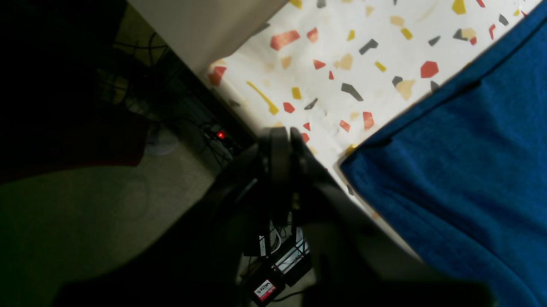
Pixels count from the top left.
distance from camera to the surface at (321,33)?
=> Roughly 16.8 cm from the viewpoint.
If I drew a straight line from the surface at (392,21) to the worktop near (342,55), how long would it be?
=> It's about 4.5 cm.
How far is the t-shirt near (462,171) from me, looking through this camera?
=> Looks like 18.3 cm.
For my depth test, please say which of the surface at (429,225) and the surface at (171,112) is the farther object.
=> The surface at (171,112) is further away.
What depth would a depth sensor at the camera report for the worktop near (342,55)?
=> Roughly 17.4 cm from the viewpoint.
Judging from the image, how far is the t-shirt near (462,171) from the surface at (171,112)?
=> Just about 97.2 cm.
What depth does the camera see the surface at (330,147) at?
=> Roughly 17.7 cm.
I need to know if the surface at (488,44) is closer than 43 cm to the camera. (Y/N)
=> Y.
